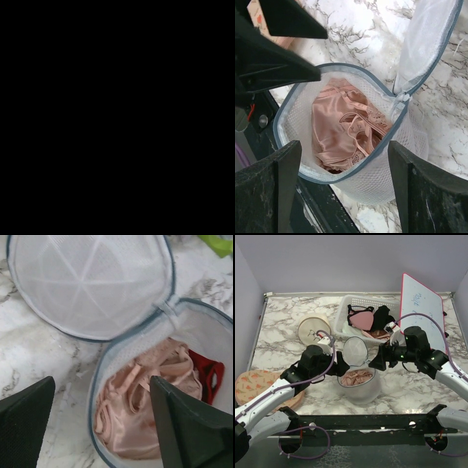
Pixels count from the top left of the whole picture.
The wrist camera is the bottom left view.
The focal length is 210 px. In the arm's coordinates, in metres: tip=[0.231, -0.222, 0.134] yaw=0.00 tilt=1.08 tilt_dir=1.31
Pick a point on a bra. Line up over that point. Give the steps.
Bra: at (132, 415)
Where the gripper would land: (61, 382)
Error right in the picture ~ 0.065 m
Error up in the picture ~ -0.036 m
Picture right, in the arm's axes = (cos(yaw), sin(yaw)) = (cos(0.00), sin(0.00)) = (1.000, 0.000)
Picture up, in the arm's axes = (-sin(yaw), cos(yaw)) = (0.000, 1.000)
Move = error right * picture right + error up * picture up = 0.065 * (1.000, 0.000) + (-0.036) * (0.000, 1.000) = (0.065, -0.036) m
Target = tip + move = (0.231, -0.222) + (0.065, -0.036) = (0.296, -0.258) m
Length of the move = sqrt(0.065**2 + (-0.036)**2) = 0.074 m
Lined up before moving (within 0.02 m)? 0.074 >= 0.02, so no
